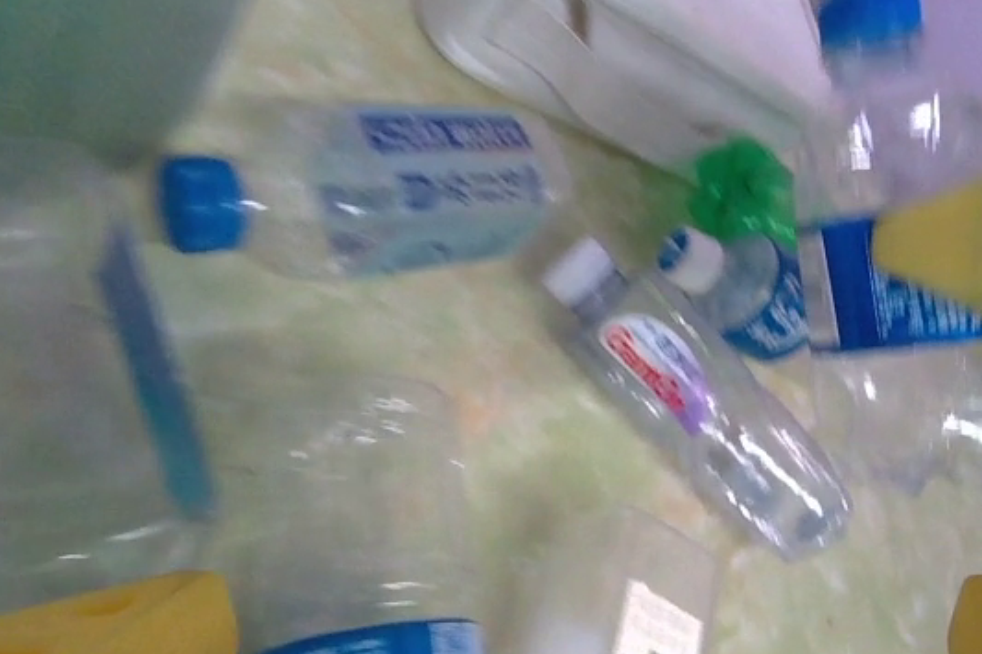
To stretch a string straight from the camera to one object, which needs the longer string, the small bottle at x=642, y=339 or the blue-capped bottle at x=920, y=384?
The small bottle
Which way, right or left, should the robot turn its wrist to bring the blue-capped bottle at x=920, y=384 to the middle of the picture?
Right
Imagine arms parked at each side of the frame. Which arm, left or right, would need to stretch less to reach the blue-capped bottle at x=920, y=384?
Right
